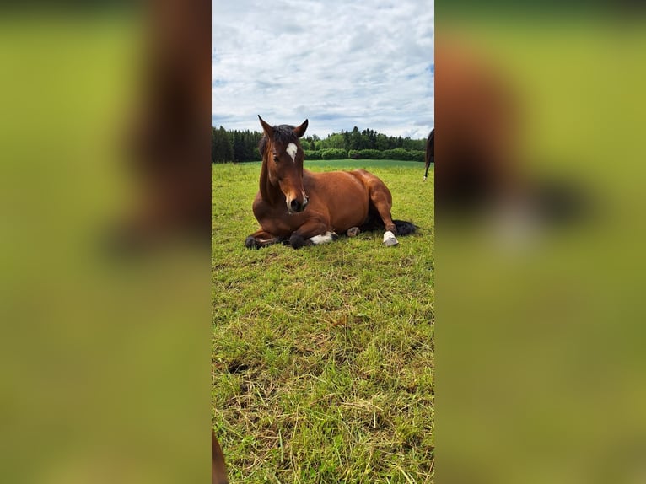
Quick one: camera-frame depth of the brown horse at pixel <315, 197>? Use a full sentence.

The camera's distance to the brown horse at pixel <315, 197> comes out to 4.04 meters.

